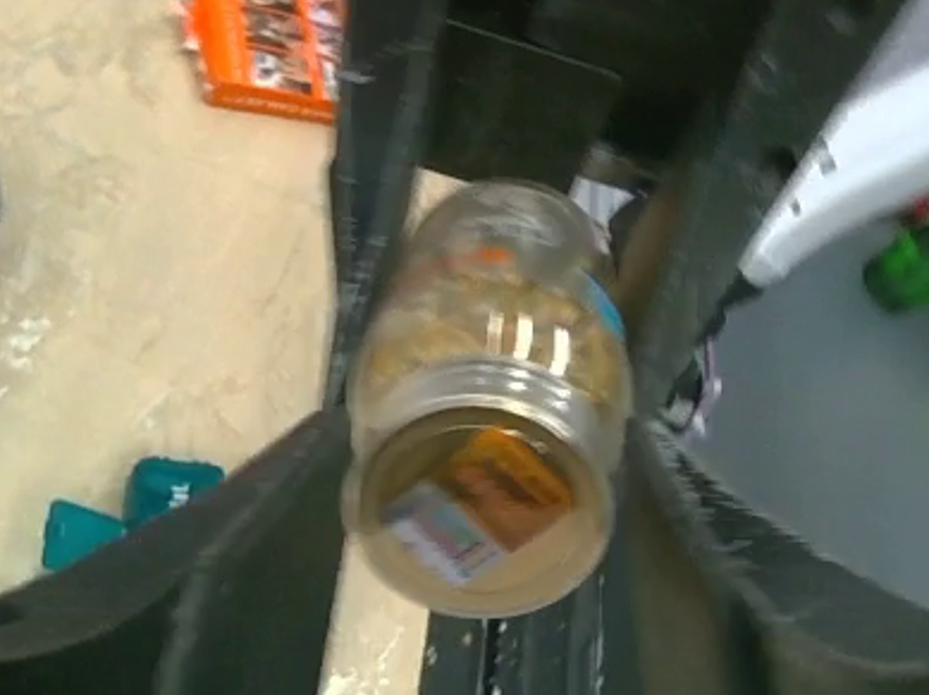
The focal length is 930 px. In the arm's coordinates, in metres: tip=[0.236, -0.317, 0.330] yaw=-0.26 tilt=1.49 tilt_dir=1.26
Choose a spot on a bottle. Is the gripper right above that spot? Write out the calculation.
Bottle: pixel (488, 388)
Spot straight below the gripper: (487, 435)
Gap right in the image ≈ -0.006 m
Gap up in the image ≈ 0.002 m
Image right, in the arm's axes = (cos(yaw), sin(yaw)) = (cos(-0.26), sin(-0.26)) = (0.966, -0.257)
Image up, in the arm's axes = (-sin(yaw), cos(yaw)) = (0.257, 0.966)
Move = gap right · image right + gap up · image up = -0.006 · (0.966, -0.257) + 0.002 · (0.257, 0.966) = (-0.005, 0.003) m
Goal = tip + move = (0.236, -0.317) + (-0.005, 0.003) = (0.231, -0.314) m
Length of the move = √((-0.005)² + 0.003²) = 0.006 m
Lined up (within 0.02 m)? 0.006 < 0.02, so yes
